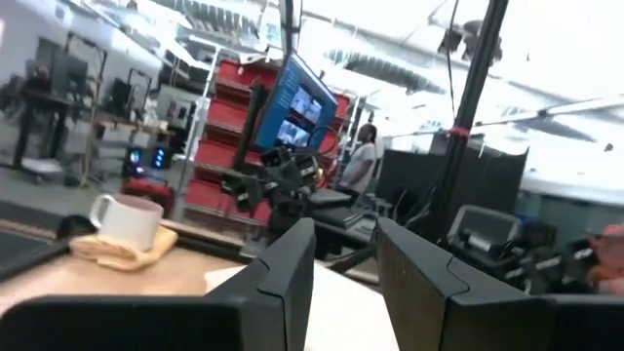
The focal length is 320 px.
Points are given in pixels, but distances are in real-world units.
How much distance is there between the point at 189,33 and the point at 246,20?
871 mm

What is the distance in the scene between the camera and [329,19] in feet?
12.315

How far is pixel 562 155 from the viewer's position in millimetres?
3575

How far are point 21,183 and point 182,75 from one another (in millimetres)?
2270

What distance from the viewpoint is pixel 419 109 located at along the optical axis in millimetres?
4062

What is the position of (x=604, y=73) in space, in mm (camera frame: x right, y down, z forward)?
(3140, -1137, 3390)

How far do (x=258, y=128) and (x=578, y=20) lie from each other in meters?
3.660

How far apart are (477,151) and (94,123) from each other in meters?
4.046

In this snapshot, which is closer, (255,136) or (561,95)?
(255,136)

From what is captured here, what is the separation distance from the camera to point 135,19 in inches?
155.45

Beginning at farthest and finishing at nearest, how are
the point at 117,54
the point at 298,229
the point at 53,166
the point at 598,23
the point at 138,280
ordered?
the point at 117,54 > the point at 53,166 > the point at 598,23 > the point at 138,280 > the point at 298,229

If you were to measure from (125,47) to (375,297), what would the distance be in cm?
459.5

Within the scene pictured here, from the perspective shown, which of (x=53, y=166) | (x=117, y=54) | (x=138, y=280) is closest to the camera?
(x=138, y=280)

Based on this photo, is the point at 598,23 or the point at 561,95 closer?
the point at 598,23

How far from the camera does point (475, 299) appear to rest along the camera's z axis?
0.182 ft

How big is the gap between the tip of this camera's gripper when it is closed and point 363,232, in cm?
100.8

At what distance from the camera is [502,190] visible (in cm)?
201.2

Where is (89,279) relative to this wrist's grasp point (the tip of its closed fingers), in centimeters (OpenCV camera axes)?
(-34.5, 13.1, 35.5)

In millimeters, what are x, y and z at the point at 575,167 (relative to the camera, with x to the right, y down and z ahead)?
(2900, -125, 3463)

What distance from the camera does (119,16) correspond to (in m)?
3.817

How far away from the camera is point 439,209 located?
2.606 feet

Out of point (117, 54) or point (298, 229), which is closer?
point (298, 229)

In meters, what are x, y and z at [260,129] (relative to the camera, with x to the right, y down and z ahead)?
(-0.175, -0.161, 1.034)

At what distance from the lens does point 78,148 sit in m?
3.623

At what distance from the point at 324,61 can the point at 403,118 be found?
4.137ft

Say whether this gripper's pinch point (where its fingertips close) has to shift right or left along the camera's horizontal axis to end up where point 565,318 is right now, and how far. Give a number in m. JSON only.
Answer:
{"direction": "right", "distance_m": 0.019}

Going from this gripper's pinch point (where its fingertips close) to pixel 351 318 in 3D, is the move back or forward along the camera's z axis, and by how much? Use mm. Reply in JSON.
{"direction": "forward", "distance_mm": 413}
